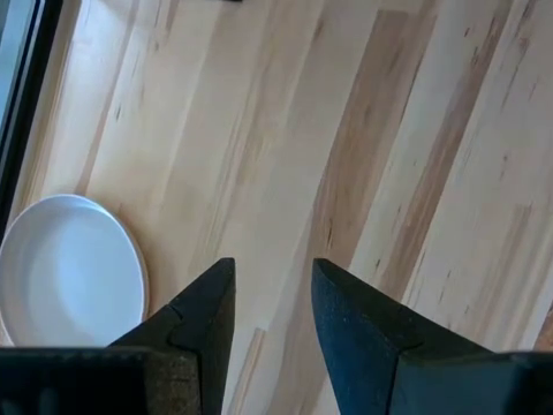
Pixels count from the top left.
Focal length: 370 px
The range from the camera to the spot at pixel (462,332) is 28.1 cm.
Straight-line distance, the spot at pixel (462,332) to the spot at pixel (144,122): 32.0 cm.
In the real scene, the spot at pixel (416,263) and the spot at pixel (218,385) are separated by 24.4 cm, point to point.
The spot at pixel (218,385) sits 7.4 cm from the camera.
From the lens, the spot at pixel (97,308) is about 35.9 cm away.
